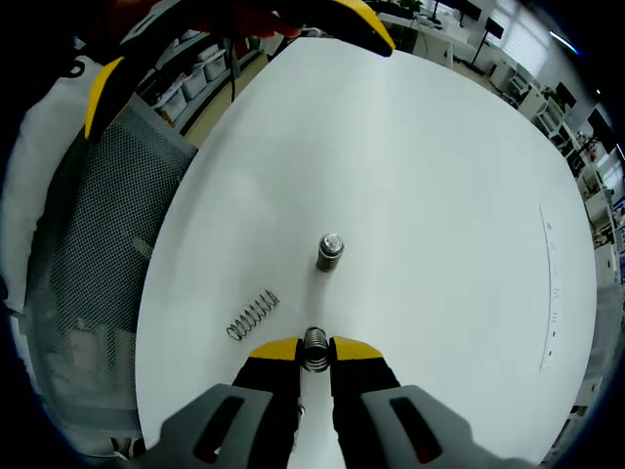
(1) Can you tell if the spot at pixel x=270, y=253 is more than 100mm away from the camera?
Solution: yes
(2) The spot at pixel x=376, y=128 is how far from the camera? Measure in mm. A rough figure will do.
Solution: approx. 231mm
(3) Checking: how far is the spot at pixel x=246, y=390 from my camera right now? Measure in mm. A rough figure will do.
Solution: approx. 53mm
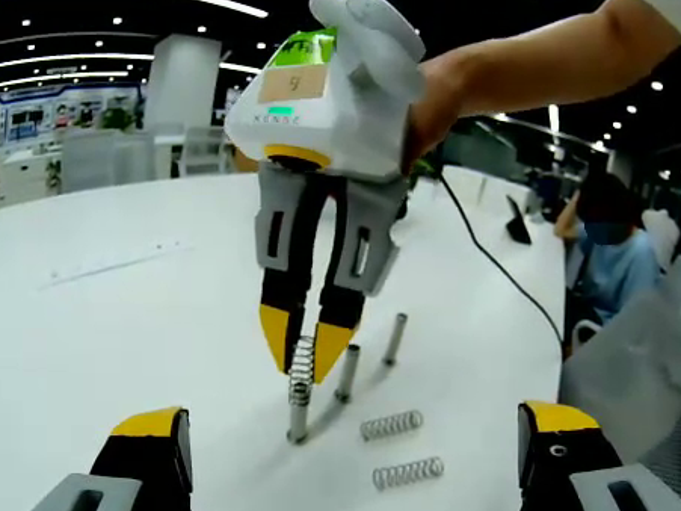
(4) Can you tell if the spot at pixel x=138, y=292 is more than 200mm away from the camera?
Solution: yes
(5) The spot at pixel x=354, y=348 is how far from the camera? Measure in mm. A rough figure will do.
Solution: approx. 251mm
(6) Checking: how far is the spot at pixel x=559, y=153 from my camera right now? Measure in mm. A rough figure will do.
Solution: approx. 4699mm
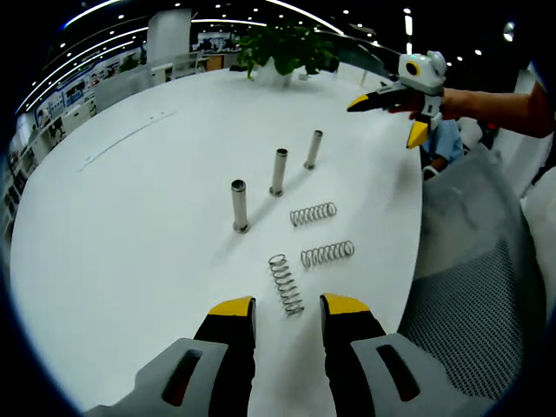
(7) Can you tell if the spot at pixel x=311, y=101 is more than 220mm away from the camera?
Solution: yes
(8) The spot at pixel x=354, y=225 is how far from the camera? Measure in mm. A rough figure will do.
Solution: approx. 207mm
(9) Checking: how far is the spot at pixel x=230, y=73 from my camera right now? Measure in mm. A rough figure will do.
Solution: approx. 751mm
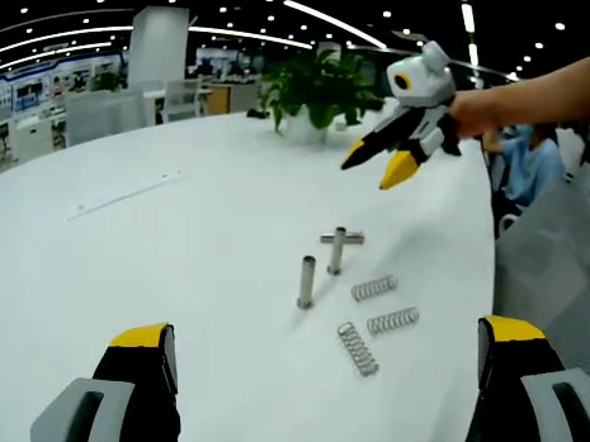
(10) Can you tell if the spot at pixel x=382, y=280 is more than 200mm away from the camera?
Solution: yes
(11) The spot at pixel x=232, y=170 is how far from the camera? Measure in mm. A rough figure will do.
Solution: approx. 570mm
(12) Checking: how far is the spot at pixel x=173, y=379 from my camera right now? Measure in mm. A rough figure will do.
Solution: approx. 79mm
